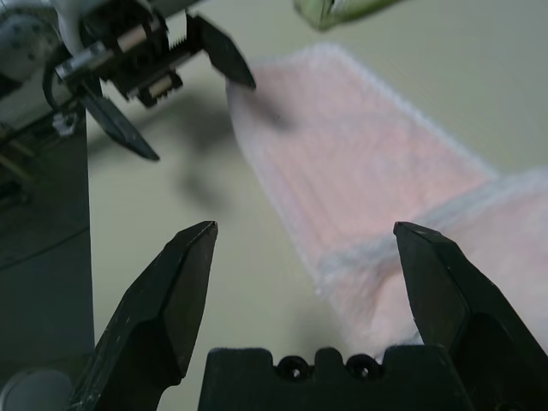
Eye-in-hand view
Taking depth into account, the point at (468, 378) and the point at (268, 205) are 0.166 m apart.
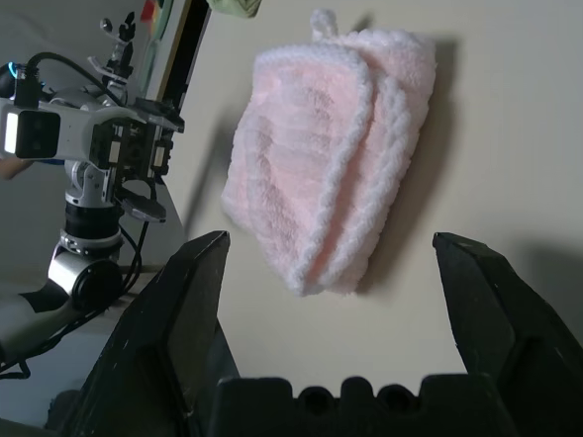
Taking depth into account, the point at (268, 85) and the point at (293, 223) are 0.101 m apart.
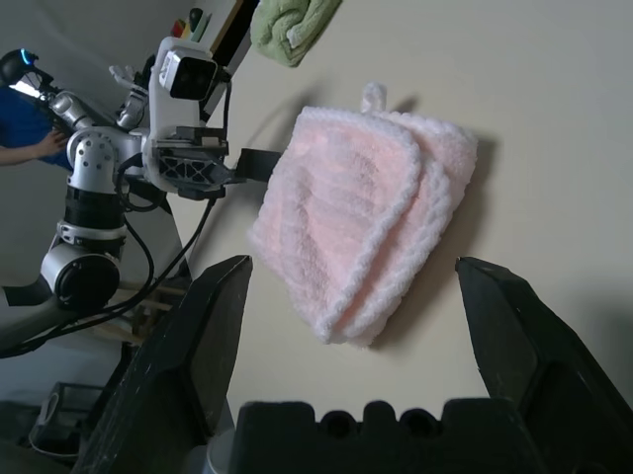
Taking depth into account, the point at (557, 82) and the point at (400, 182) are 0.090 m apart.
